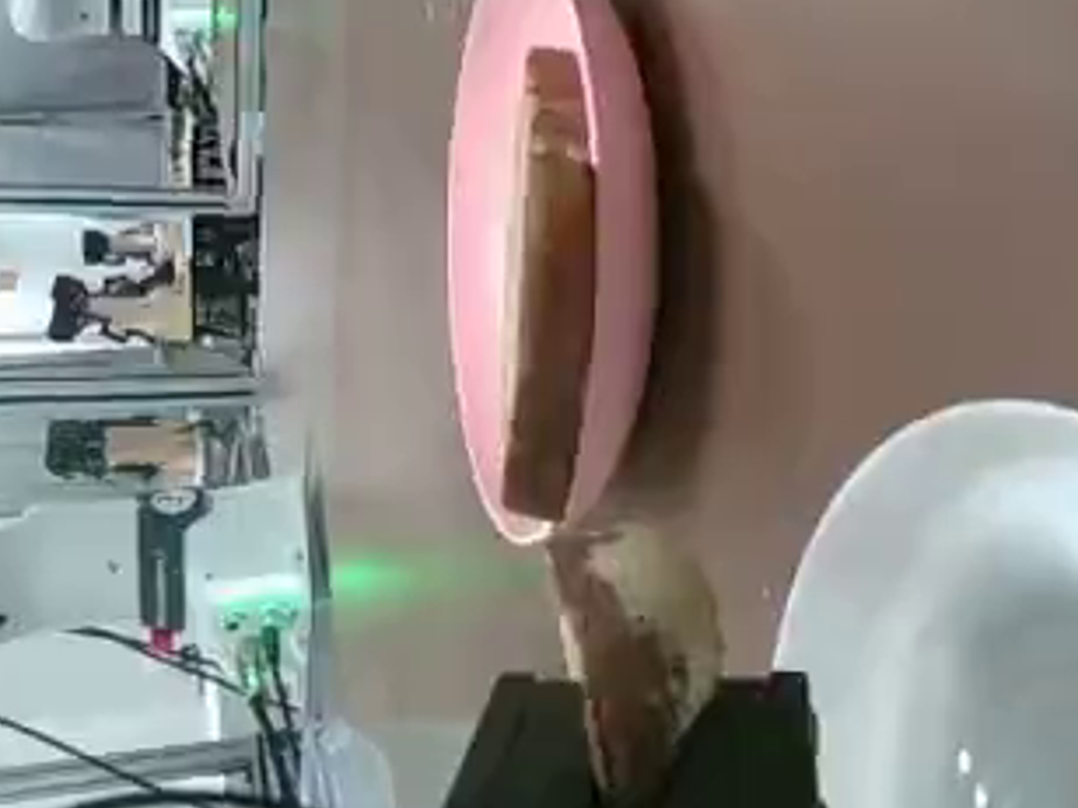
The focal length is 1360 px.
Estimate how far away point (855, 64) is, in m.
0.286
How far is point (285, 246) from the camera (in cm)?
150.2
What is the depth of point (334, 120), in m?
1.099
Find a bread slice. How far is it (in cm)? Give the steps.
Pixel: (554, 201)
Edge pixels: (505, 283), (592, 287)
Span in the image = sqrt((592 - 505)^2 + (287 - 283)^2) = 87 px
True span ≈ 2.2 cm
Depth = focal length * true span / span in the image = 1360 * 2.2 / 87 = 34.4 cm
